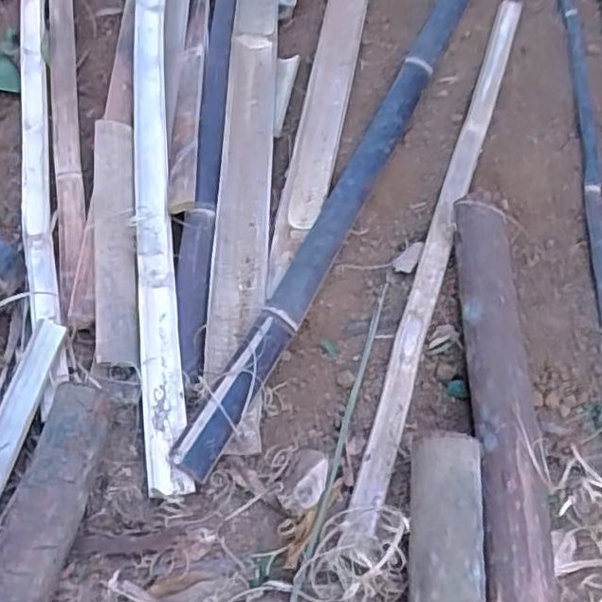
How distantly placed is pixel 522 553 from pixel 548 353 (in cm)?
24.9

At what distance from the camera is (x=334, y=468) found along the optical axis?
2.150 ft

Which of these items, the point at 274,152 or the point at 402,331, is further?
the point at 274,152

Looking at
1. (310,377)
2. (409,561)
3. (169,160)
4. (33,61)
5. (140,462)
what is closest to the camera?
(409,561)

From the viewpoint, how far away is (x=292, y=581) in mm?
587

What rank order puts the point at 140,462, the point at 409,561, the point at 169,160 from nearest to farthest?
the point at 409,561 < the point at 140,462 < the point at 169,160

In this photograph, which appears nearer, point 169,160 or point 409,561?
point 409,561

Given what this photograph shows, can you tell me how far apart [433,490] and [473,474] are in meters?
0.039

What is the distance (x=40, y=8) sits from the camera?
94.1 cm

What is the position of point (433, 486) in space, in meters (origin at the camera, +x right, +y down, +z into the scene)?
(0.116, 0.163, 0.592)

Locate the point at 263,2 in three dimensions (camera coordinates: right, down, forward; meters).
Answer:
(-0.055, -0.425, 0.979)

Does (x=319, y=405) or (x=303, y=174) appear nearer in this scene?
(x=319, y=405)

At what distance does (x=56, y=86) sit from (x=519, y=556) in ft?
2.587

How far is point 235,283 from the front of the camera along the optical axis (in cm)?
76.1

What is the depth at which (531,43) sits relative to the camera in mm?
1062

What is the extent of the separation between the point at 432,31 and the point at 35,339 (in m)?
0.705

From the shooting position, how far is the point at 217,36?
98.0 centimetres

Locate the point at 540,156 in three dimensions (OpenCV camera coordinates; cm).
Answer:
(32.0, -19.2, 92.7)

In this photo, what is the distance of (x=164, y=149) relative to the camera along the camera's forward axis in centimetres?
82.5

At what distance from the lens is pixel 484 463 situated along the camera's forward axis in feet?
2.076

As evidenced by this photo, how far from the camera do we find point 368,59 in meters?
0.989

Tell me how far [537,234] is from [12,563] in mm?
685

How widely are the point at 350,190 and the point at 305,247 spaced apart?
10.3cm
